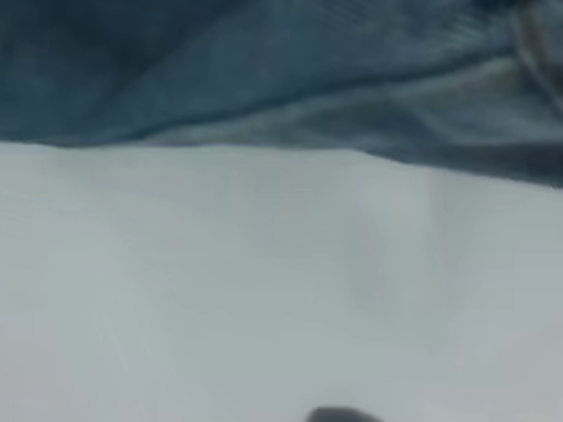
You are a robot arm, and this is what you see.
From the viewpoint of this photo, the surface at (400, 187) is 24.8 centimeters away.
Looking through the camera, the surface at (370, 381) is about 27.0 centimeters away.
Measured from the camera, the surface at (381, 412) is 27.1 centimeters away.
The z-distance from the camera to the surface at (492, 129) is 20.2 centimeters.
